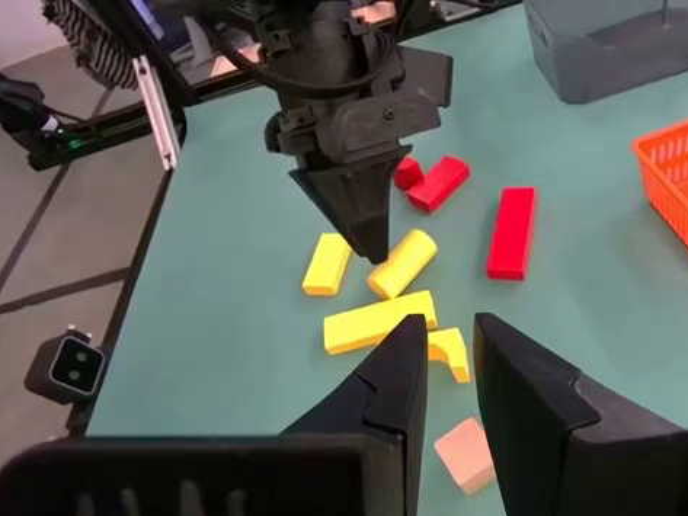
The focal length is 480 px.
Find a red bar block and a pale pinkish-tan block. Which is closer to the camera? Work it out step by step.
Red bar block: pixel (409, 175), depth ≈ 46.2 cm
Pale pinkish-tan block: pixel (461, 445), depth ≈ 28.0 cm
Depths: 28.0 < 46.2
Closer to the camera: pale pinkish-tan block
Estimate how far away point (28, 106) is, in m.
0.690
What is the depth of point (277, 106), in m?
0.652
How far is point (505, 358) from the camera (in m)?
0.082
